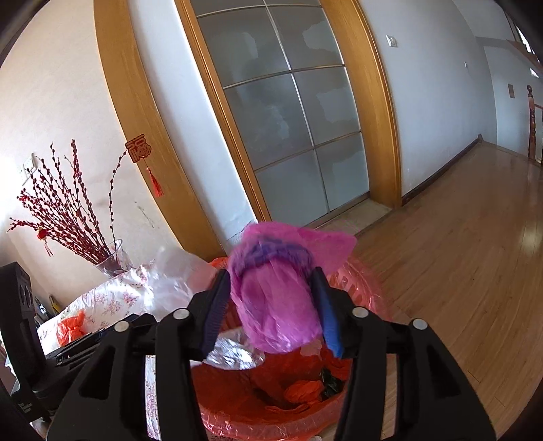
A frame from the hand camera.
What's the camera's distance to the spot at pixel <355, 281>, in mm?
Answer:
246
How distant is the spot at pixel <331, 130> from the spot at pixel <448, 220>, in mm?
Answer:
1046
Is the camera more than 490 millimeters away from the spot at pixel <217, 137>?
Answer:
Yes.
What distance is the spot at pixel <331, 130> from the camera at, in mm?
Answer:
1260
